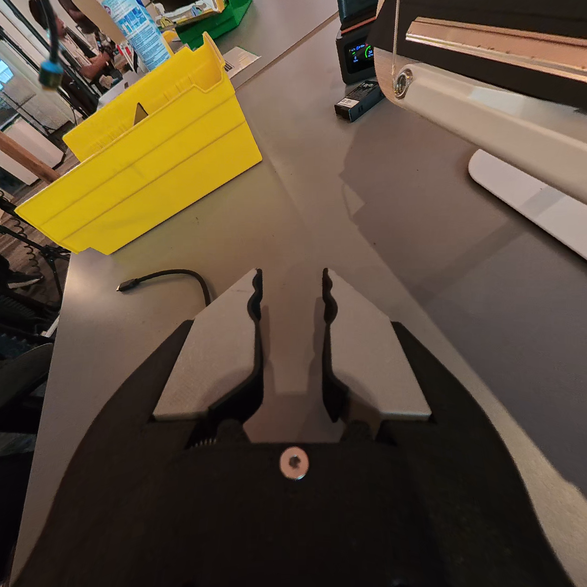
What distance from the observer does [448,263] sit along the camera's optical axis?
16.6 cm

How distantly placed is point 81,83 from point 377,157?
68.26 inches

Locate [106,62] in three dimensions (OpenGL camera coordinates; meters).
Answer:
(-1.965, 2.429, -2.593)

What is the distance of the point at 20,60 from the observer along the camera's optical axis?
4173 millimetres

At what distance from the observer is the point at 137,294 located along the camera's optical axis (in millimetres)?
287

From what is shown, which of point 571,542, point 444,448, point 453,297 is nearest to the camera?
point 444,448

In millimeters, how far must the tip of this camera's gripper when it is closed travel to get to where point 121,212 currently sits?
285

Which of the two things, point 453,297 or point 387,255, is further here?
point 387,255

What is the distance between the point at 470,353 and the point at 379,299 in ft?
0.197

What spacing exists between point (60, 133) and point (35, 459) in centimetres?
725.7

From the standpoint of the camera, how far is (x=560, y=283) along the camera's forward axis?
137 millimetres

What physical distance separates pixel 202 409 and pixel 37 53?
24.246 ft

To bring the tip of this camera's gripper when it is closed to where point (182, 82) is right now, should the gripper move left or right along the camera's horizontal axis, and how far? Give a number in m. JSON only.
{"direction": "left", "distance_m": 0.172}

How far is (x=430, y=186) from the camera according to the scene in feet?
0.663

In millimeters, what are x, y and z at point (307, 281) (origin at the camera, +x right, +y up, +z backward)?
(12, 10, -204)

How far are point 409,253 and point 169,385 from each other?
17.2 cm

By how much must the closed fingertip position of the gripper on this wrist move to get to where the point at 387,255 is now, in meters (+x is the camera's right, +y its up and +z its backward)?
(0.072, 0.015, -0.034)

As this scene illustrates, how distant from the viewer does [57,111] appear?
4.745 metres

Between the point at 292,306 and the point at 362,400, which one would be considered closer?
the point at 362,400

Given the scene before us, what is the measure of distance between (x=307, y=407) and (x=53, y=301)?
253.5cm

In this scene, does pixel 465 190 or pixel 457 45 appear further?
pixel 465 190

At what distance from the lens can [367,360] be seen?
0.077m

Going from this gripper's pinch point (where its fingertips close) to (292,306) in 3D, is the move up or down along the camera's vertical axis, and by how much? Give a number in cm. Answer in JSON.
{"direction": "down", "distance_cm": 2.5}

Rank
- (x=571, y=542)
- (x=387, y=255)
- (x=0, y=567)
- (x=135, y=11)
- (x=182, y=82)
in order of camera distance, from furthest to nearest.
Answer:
(x=135, y=11) → (x=182, y=82) → (x=0, y=567) → (x=387, y=255) → (x=571, y=542)

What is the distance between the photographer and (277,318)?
19.8 cm

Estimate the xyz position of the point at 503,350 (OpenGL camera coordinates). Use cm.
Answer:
(11.2, -3.0, -13.2)

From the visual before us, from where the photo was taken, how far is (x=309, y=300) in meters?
0.193
